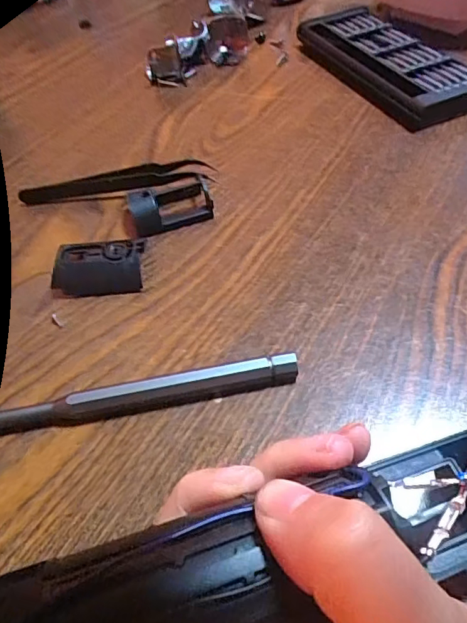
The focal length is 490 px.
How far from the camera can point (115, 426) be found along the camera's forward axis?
0.629 ft

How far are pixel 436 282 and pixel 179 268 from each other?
0.123 meters

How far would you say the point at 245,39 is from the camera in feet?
1.302

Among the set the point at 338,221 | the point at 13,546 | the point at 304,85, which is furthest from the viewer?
the point at 304,85

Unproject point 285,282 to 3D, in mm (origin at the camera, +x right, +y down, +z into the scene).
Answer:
(25, -14, 235)

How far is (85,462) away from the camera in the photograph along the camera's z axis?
0.601 ft

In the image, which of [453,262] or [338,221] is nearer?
[453,262]

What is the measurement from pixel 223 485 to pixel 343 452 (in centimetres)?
3.0

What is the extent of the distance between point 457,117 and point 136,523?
0.302 m

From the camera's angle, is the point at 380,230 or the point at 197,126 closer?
the point at 380,230

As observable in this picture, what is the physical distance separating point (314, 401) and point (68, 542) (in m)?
0.101

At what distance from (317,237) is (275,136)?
99 millimetres

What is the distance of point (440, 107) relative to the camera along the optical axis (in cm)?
30.7

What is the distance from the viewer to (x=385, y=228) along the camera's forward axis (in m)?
0.254

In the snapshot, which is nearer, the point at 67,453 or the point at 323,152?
the point at 67,453

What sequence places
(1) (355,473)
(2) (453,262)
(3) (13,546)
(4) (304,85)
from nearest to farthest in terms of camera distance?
1. (1) (355,473)
2. (3) (13,546)
3. (2) (453,262)
4. (4) (304,85)

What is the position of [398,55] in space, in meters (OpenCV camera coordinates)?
(0.118, -0.183, 0.350)

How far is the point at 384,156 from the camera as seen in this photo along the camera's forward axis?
0.294m

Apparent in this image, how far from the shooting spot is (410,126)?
12.17 inches

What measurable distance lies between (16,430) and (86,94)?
0.261 m

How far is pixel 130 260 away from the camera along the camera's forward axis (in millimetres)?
235

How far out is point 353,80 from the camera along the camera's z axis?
0.353m

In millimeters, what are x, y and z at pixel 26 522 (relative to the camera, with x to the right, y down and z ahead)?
(-73, 74, 171)
